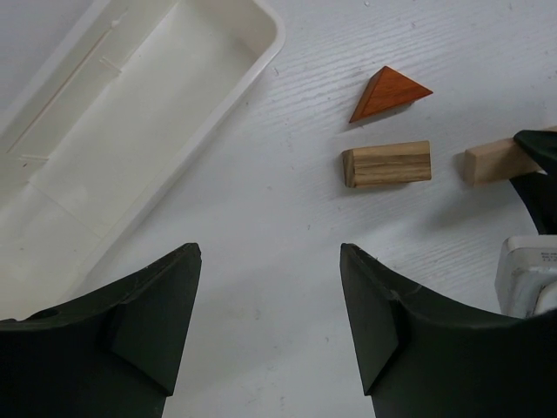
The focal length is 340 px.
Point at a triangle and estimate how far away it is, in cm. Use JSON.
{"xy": [389, 91], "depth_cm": 24.5}
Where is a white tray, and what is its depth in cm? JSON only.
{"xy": [120, 109], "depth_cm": 25.7}
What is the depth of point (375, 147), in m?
0.249
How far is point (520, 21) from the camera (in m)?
0.275
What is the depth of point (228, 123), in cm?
26.8
